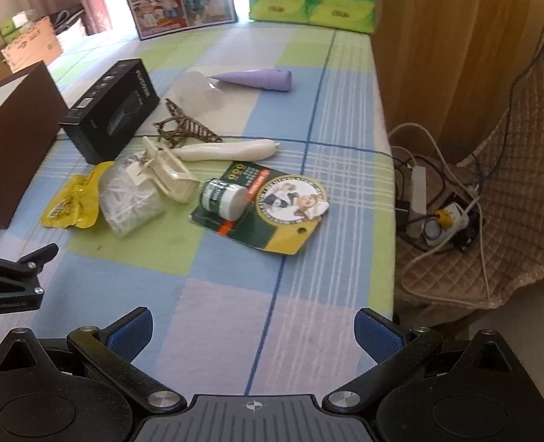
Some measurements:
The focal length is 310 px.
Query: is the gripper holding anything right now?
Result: no, nothing
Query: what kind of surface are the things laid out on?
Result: a table with a striped blue and green cloth
Query: Where along the depth axis is the cream hair clip located at (168, 174), counting from the camera? Give it in cm. No need to be exact. Leave out the unit.
Result: 27
Query: What's the distance to the surface at (80, 135) from the camera position? Give it in cm. No need to be exact. Leave out the unit.
Result: 29
Query: How far is the surface at (265, 182) located from the surface at (238, 148)? Give it in cm. No need to be exact. Leave out the unit.
Result: 5
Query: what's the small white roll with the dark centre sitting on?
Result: it's on the dark green and red card with the round picture.
